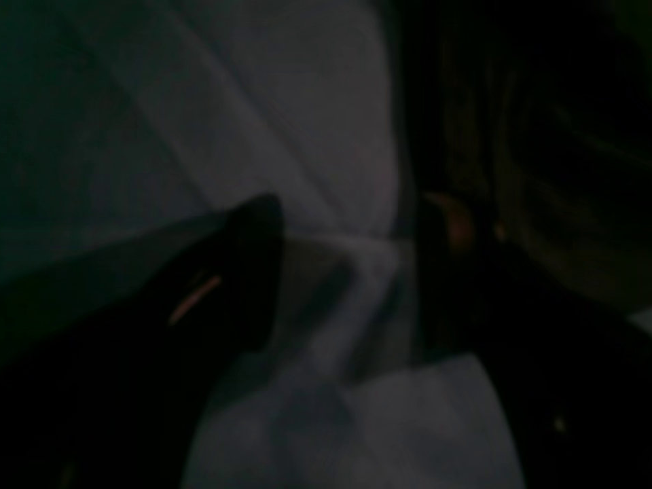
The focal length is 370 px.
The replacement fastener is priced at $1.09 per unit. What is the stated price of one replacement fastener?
$1.09
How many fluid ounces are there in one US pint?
16 US fluid ounces
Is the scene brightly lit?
No, the scene is very dark.
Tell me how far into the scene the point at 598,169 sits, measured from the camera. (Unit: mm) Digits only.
142
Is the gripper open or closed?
It is open.
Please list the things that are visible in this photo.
The photo shows two dark gripper fingers, a pale greyish surface with creases or lines, and a dark brownish object at the upper right.
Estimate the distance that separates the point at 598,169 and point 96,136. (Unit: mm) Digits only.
179
